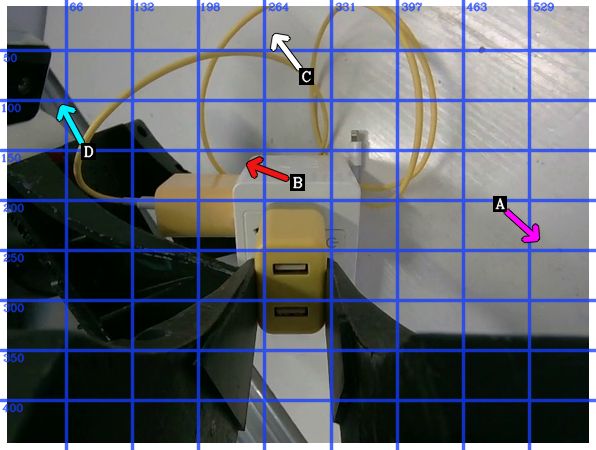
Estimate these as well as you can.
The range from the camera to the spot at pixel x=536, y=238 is 17 cm.
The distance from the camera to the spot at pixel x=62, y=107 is 47 cm.
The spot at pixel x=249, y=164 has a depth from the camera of 19 cm.
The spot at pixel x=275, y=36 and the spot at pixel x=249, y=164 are 11 cm apart.
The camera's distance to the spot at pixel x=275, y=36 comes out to 24 cm.
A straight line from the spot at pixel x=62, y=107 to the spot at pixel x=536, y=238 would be 55 cm long.
